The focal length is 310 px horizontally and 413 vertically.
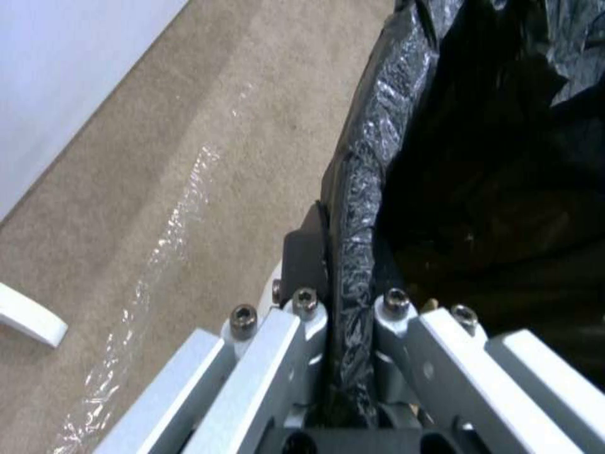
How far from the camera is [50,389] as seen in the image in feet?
1.311

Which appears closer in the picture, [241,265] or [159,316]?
[159,316]

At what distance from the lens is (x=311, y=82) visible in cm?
83.8

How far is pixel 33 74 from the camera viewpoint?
1.321ft

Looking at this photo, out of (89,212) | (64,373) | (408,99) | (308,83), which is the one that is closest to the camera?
(408,99)

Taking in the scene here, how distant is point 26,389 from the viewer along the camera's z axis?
0.391 meters

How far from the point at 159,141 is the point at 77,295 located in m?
0.255

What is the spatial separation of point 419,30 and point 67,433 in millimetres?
509

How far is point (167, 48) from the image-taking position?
0.692m

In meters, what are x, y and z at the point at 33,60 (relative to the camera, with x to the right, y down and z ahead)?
(-0.349, -0.160, 0.395)

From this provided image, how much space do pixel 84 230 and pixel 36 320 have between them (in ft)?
0.422

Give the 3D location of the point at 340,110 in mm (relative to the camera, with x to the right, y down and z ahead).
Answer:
(105, -235, 839)

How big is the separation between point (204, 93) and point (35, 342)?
45.9cm

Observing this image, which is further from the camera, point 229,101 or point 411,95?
point 229,101

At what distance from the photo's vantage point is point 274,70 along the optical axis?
0.802 metres

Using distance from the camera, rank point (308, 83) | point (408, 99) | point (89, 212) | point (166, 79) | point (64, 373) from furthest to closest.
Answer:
point (308, 83) → point (166, 79) → point (89, 212) → point (64, 373) → point (408, 99)

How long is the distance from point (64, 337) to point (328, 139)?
1.978ft

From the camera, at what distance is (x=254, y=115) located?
717mm

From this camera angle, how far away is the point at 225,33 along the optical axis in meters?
0.786

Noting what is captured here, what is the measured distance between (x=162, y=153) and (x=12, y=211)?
0.755 feet

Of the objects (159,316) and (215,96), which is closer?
(159,316)

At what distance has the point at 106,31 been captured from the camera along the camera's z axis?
0.509 meters

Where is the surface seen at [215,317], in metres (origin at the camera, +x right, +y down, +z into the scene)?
(-0.144, 0.115, 0.512)
